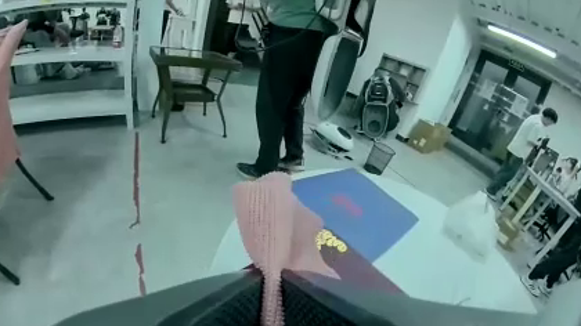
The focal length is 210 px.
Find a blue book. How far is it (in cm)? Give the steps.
Position in the image: (353, 206)
Edges: (314, 177), (396, 241)
Size in pixels = √((396 - 314)² + (241 - 177)²) = 104 px
True size ≈ 14.7 cm
Distance from the camera = focal length × true size / size in pixels = 210 × 14.7 / 104 = 29.7 cm
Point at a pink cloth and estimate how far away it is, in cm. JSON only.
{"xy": [280, 229], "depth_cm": 10.9}
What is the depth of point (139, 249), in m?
0.76
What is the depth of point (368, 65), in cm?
321.2
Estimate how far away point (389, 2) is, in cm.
267.0
